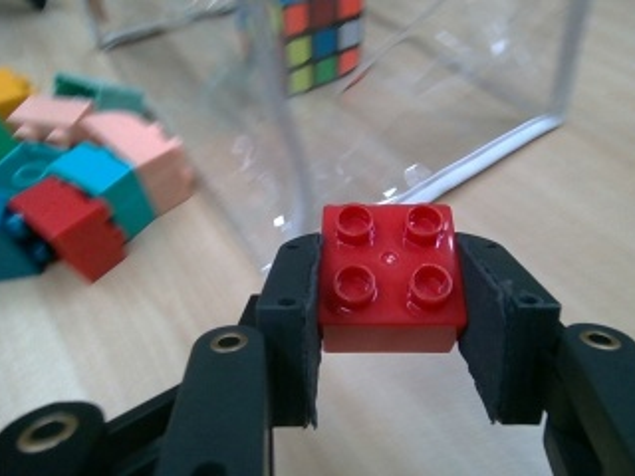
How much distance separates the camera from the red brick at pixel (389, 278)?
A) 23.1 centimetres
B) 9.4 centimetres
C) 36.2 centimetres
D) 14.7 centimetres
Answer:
B
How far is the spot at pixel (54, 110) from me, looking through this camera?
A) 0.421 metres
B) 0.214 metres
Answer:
B
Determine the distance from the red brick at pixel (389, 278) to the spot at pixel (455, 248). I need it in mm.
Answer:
17 millimetres.
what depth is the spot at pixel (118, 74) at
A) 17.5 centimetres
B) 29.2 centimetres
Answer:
B
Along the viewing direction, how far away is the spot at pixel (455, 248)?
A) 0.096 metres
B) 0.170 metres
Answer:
A
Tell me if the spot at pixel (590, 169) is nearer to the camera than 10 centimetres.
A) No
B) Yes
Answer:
A
